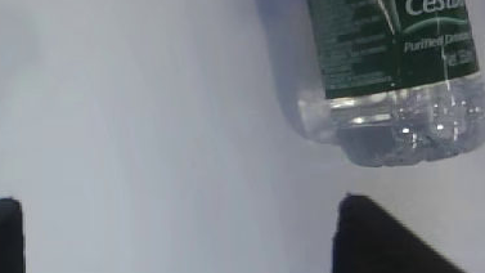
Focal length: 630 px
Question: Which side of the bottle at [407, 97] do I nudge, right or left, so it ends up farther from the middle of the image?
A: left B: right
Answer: A

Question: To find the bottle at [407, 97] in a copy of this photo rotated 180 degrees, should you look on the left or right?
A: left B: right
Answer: A

